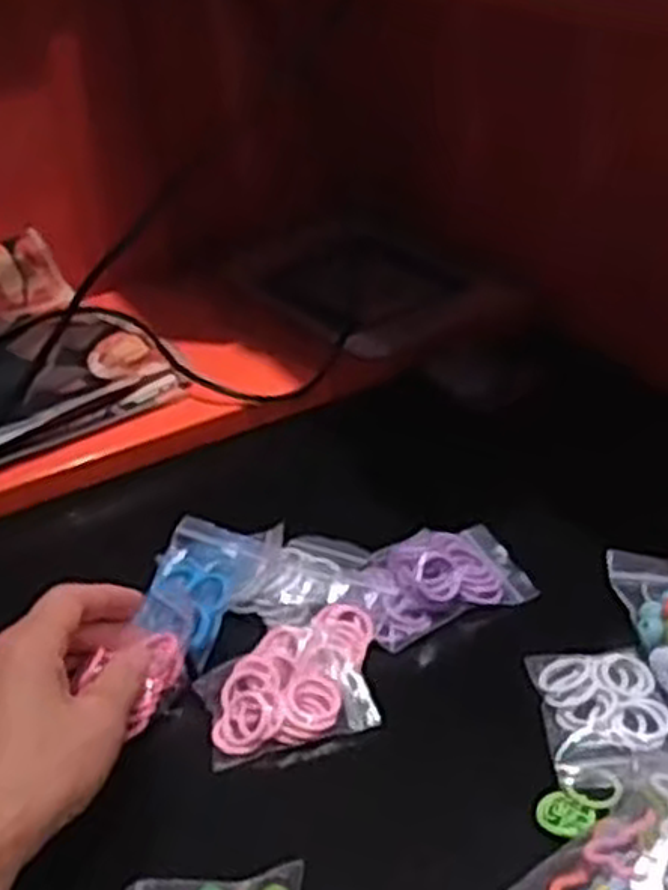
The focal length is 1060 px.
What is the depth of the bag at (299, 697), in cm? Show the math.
Edge pixels: (198, 696), (374, 624)
Real span: about 9.0 cm
Span in pixels = sqrt((374 - 198)^2 + (696 - 624)^2) = 190 px
Depth = focal length * real span / span in pixels = 1060 * 9.0 / 190 = 50.2 cm
